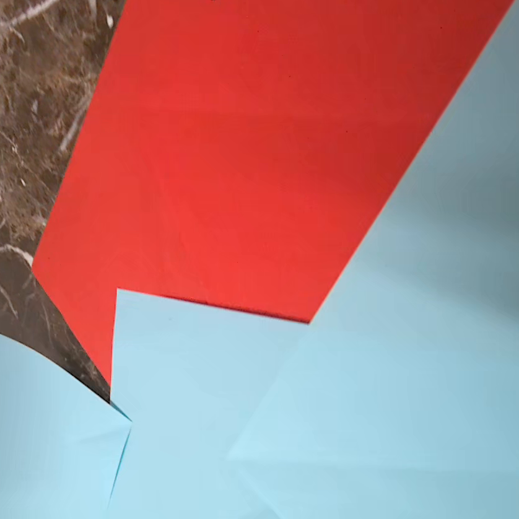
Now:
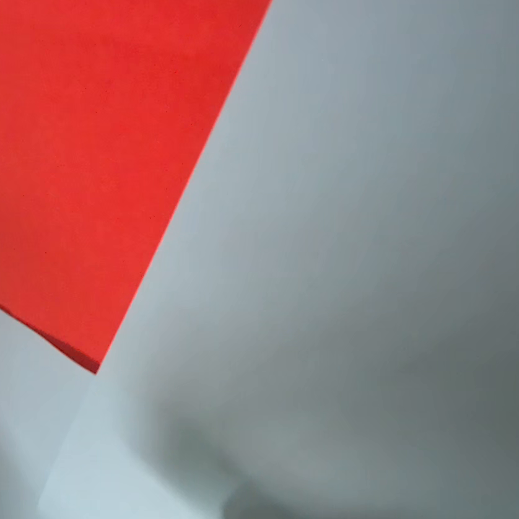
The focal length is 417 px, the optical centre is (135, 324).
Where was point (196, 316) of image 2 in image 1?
[392, 271]
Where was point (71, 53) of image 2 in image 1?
[288, 134]
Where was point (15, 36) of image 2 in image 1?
[236, 127]
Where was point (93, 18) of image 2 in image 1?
[310, 115]
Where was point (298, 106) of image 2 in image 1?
[462, 149]
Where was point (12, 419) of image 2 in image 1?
[197, 391]
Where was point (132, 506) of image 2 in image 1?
[331, 421]
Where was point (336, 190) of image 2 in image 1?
[490, 186]
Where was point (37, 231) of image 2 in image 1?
[243, 244]
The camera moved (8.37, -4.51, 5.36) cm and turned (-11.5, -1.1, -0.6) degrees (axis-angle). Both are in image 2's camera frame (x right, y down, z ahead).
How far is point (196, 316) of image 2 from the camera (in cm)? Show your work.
Match in image 1: (392, 271)
Lens distortion: small
Corrected for the turn = (392, 271) rotated by (11.5, 1.1, 0.6) degrees = (417, 184)
Shift in x = 417 − 196 = 221 px
Pixels from centre = 417 − 135 = 282 px
Depth = (focal length × move right − pixels from centre × move ahead) ÷ shift = (417 × 8.37 − 282 × 5.36) ÷ 221 = (3490.29 − 1511.52) ÷ 221 = 1978.77 ÷ 221 = 9.0 cm
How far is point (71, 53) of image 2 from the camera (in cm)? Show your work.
Match in image 1: (288, 134)
Lens distortion: small, but non-square pixels can throw off triangulation
Estimated depth ≈ 10.1 cm
